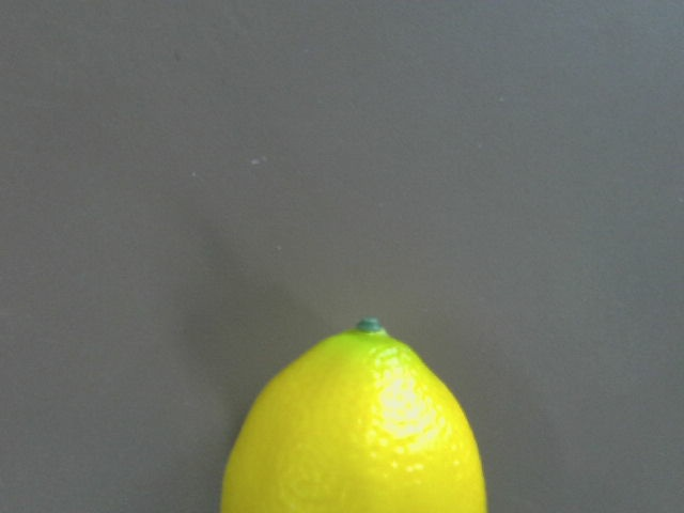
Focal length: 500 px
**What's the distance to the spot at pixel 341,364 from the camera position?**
Around 11.9 cm

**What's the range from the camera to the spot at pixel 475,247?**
Around 15.9 cm

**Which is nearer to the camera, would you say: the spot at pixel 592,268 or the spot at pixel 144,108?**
The spot at pixel 144,108

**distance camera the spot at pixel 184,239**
Around 14.3 cm

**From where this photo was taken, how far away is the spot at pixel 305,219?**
Around 14.8 cm

